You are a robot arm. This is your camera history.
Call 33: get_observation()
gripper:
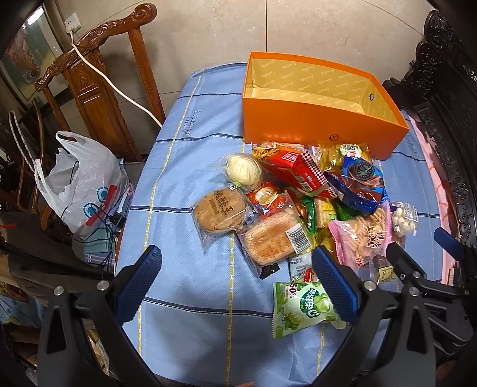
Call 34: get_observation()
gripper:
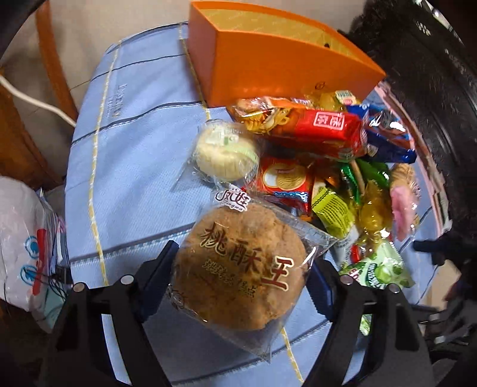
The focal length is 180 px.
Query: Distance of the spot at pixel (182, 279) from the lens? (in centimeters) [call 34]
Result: About 9.4 centimeters.
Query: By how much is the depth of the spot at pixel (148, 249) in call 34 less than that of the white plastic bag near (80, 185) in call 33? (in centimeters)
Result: 26.7 centimeters.
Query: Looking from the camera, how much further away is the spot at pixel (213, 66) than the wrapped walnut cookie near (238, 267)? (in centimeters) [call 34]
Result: About 7.3 centimeters.
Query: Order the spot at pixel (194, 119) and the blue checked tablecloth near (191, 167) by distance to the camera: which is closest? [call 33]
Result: The blue checked tablecloth near (191, 167).
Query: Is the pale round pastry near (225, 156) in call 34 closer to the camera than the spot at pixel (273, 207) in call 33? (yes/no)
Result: Yes.
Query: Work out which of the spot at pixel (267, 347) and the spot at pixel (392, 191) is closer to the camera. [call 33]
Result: The spot at pixel (267, 347).
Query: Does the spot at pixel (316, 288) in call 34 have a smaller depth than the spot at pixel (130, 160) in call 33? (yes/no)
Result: Yes.
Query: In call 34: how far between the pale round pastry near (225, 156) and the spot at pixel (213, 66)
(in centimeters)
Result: About 10.8 centimeters.
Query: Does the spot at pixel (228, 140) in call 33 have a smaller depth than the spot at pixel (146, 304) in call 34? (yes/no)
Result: No.
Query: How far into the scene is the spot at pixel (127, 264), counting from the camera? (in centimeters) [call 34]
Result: About 14.4 centimeters.
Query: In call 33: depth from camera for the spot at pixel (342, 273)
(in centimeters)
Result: About 7.3 centimeters.
